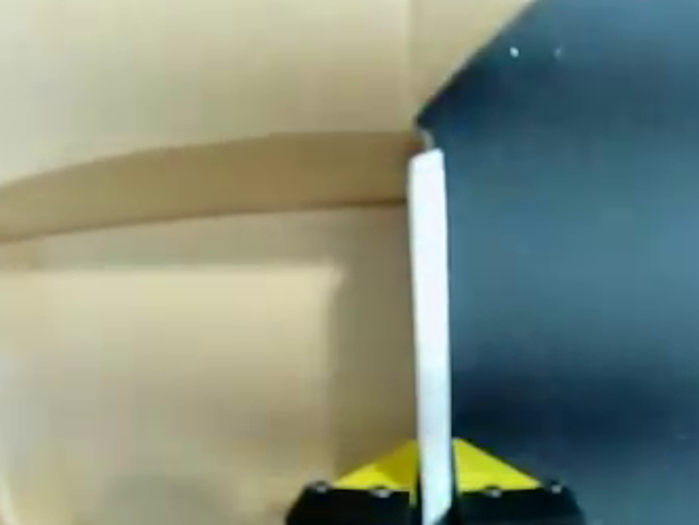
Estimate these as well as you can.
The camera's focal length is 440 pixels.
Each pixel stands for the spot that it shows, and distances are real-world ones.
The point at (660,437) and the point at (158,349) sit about 6 inches from each other.
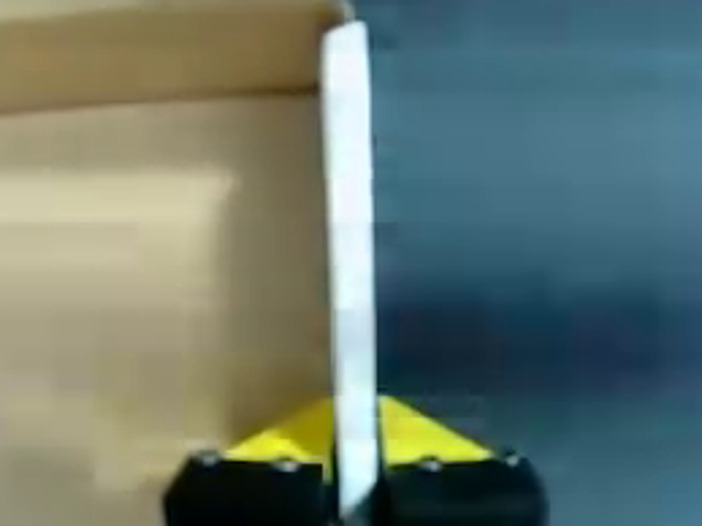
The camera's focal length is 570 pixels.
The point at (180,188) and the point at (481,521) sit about 3 inches from each other.
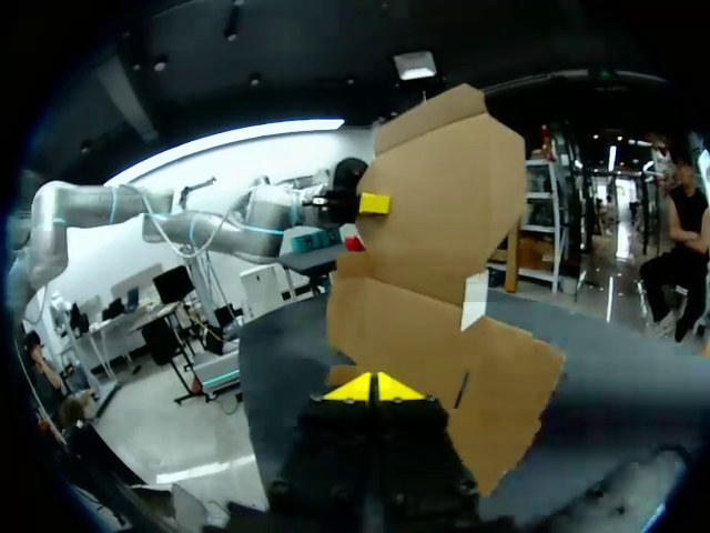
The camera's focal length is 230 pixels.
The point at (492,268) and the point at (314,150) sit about 118 inches from each other.
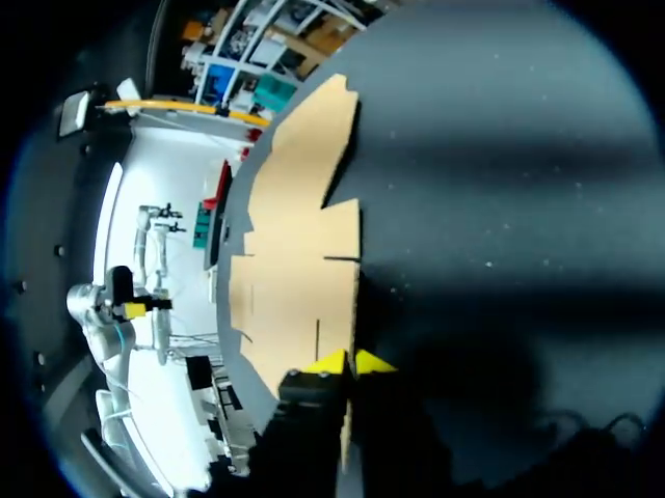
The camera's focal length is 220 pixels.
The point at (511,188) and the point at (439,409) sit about 4 inches from each other.
